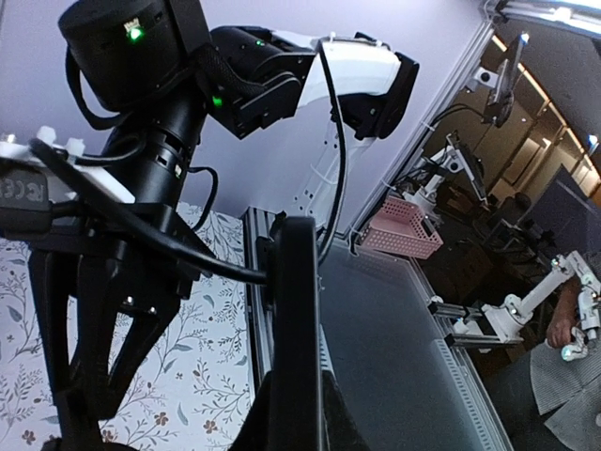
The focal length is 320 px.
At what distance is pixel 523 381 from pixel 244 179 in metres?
1.01

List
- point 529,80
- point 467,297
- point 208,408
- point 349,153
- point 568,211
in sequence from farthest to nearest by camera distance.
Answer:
point 529,80 > point 568,211 > point 467,297 > point 349,153 > point 208,408

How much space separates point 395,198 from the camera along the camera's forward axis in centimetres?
107.0

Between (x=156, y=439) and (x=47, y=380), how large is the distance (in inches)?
5.99

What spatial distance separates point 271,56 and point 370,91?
0.18m

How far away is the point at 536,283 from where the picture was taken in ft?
8.54

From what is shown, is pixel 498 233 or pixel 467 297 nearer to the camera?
pixel 467 297

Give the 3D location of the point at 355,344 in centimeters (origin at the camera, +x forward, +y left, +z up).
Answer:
(58.4, -11.2, -23.9)

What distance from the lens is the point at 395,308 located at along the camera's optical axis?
2.438 ft

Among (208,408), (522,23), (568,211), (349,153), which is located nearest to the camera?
(208,408)

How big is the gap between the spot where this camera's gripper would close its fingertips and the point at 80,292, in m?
0.10

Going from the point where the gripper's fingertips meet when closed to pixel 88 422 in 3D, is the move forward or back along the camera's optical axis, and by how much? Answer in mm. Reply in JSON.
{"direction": "forward", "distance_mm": 18}

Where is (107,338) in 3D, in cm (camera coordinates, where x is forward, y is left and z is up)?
(11.5, 8.2, -5.0)

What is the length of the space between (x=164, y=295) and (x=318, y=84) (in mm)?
199

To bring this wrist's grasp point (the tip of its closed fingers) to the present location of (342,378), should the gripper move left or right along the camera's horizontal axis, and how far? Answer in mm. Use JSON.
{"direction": "right", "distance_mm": 77}

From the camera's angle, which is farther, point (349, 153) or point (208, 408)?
point (349, 153)

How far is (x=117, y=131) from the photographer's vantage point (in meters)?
0.16

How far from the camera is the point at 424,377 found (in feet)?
1.92

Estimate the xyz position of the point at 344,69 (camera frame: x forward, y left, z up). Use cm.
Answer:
(27.3, -4.3, 14.1)

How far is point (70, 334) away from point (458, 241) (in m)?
4.00

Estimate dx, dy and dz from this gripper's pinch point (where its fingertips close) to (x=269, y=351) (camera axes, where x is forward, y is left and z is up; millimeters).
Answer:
(389, 46, -157)

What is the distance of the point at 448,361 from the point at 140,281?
0.75 m

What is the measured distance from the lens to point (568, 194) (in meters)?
2.68

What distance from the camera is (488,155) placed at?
3929mm

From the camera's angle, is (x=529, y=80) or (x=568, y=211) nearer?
(x=568, y=211)

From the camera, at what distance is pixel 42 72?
1.616ft

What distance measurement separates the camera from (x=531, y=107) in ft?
11.70
